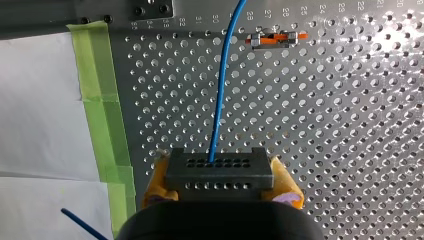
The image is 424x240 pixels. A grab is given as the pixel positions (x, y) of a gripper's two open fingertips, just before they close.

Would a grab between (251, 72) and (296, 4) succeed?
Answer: Yes

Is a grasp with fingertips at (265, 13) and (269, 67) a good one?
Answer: Yes

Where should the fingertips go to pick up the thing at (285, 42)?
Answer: [[274, 17], [276, 61]]

